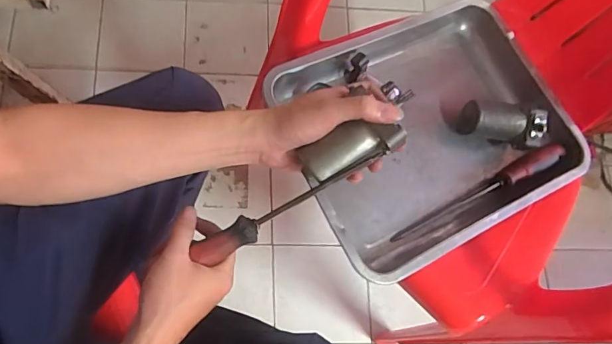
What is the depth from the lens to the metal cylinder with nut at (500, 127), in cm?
61.4
